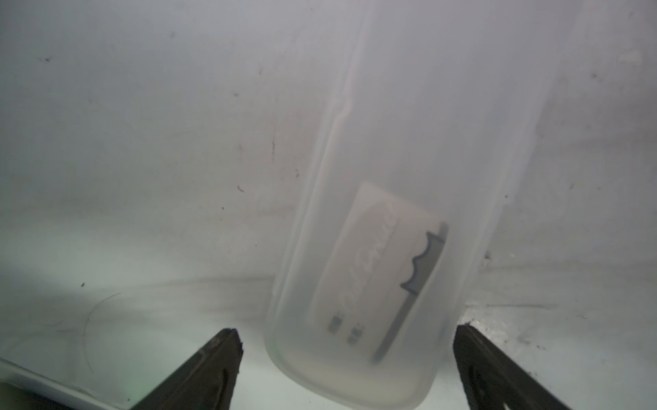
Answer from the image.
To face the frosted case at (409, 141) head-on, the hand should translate 3 centimetres right and 7 centimetres up.
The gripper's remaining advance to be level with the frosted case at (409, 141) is 4 centimetres.
